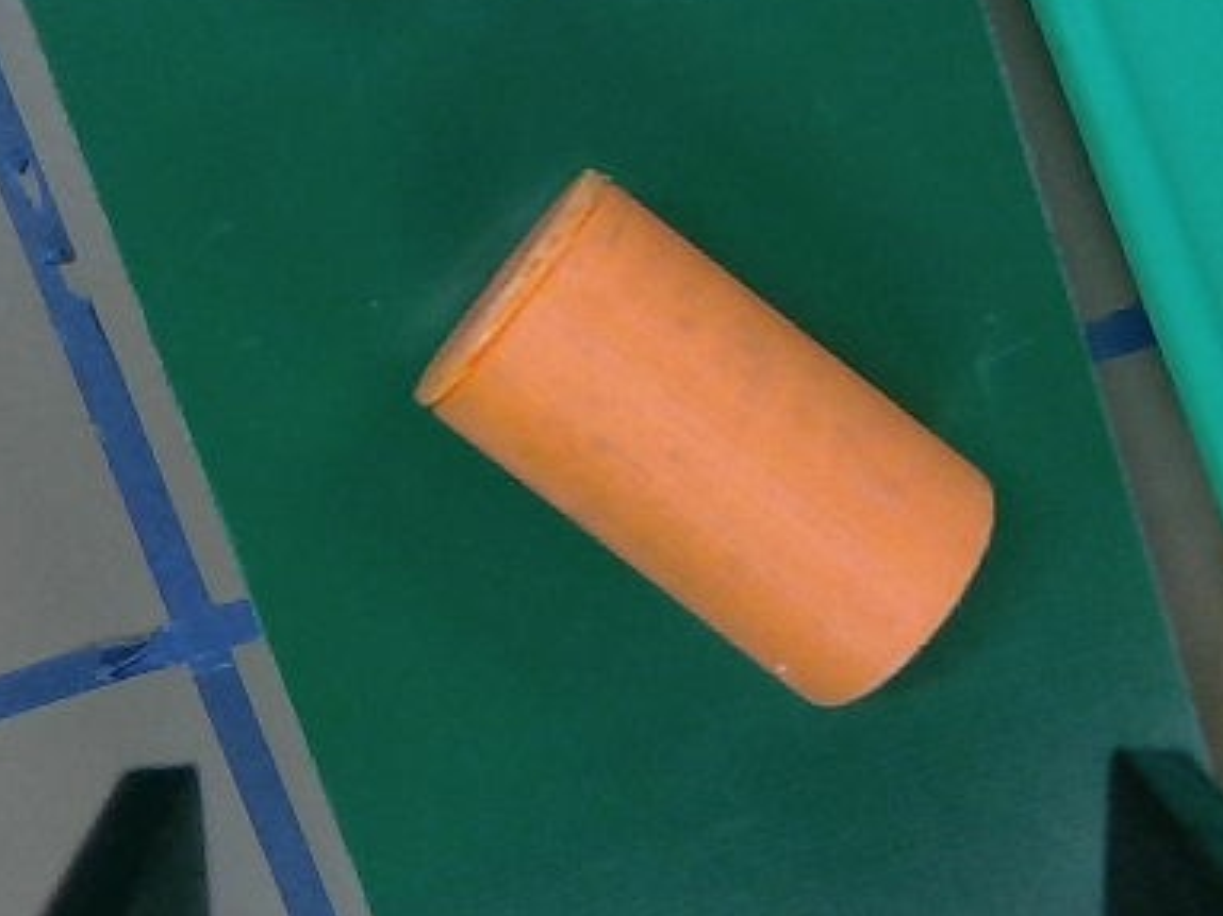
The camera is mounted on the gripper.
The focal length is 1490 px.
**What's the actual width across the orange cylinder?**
It's about 4.5 cm across.

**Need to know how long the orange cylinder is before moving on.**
About 8.4 cm.

